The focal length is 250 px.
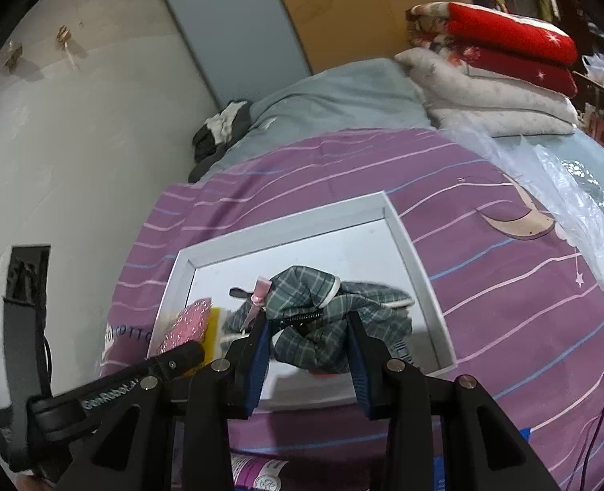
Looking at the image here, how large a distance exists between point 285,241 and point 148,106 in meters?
0.671

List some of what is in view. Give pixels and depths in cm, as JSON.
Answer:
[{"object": "plaid cloth", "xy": [325, 308], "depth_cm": 10.9}]

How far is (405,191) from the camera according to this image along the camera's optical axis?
0.872ft

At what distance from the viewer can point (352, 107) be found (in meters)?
0.566

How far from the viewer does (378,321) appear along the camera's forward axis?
4.40 inches

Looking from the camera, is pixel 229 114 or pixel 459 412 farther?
pixel 229 114

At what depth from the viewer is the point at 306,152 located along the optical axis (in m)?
0.373

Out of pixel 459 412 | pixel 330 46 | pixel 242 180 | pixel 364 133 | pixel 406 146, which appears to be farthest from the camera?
pixel 330 46

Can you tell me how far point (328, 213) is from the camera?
0.259m

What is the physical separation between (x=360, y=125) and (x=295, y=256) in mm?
406

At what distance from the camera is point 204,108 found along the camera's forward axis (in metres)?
0.847

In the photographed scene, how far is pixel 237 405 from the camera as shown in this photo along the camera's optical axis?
0.198 feet

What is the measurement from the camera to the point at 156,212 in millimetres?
389

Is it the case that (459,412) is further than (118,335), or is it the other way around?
(118,335)

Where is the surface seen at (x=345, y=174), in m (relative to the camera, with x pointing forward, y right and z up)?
(0.298, 0.055, 0.089)

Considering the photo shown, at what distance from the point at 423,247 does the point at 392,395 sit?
0.188 m

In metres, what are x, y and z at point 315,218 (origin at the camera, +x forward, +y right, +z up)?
(0.262, 0.015, 0.029)

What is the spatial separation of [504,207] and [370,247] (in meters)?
0.158
